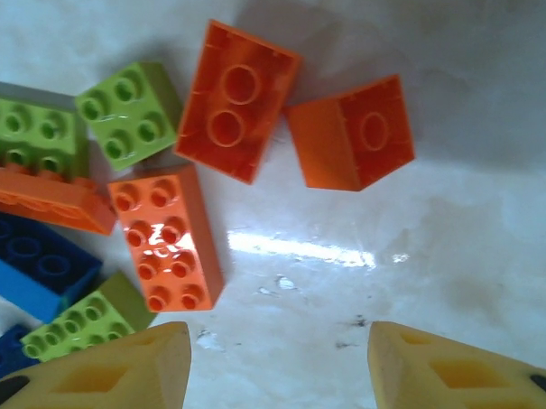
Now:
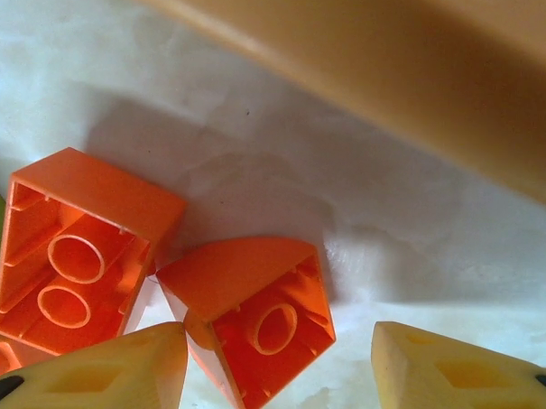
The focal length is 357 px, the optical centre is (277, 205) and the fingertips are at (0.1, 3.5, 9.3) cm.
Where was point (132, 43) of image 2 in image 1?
out of view
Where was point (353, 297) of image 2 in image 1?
[424, 134]
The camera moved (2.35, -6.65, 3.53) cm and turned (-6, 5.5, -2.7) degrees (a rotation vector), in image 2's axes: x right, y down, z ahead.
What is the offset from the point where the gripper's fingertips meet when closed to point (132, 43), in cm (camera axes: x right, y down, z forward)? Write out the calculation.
Match in image 1: out of view, so can't triangulate
Depth ≈ 7.9 cm
Right of the camera = (x − centre x) × depth / focal length = (132 − 277) × 7.9 / 357 = -3.2 cm
Down from the camera = (y − centre y) × depth / focal length = (43 − 205) × 7.9 / 357 = -3.6 cm
From the fingertips = (right, down, depth) − fingertips = (-3.2, -3.6, 7.9) − (0.1, 3.5, 9.3) = (-3.3, -7.1, -1.4) cm
Would the fingertips close on that exact spot? no
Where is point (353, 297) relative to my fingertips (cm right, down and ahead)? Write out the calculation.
Match in image 1: (424, 134)
Lens distortion: small
Corrected for the turn = (424, 134) rotated by (6, -5.5, 2.7) degrees = (392, 104)
Disparity in y = 104 − 297 = -193 px
Pixels from centre = 104 − 205 = -101 px
Depth = (focal length × move down − pixels from centre × move ahead) / disparity = (357 × (-6.65) − (-101) × 3.53) / (-193) = (-2374.05 − (-356.53)) / (-193) = -2017.52 / (-193) = 10.5 cm
Right of the camera = (x − centre x) × depth / focal length = (353 − 277) × 10.5 / 357 = 2.2 cm
Down from the camera = (y − centre y) × depth / focal length = (297 − 205) × 10.5 / 357 = 2.7 cm
From the fingertips = (right, down, depth) − fingertips = (2.2, 2.7, 10.5) − (0.1, 3.5, 9.3) = (2.1, -0.8, 1.2) cm
Would the fingertips close on that exact spot? maybe
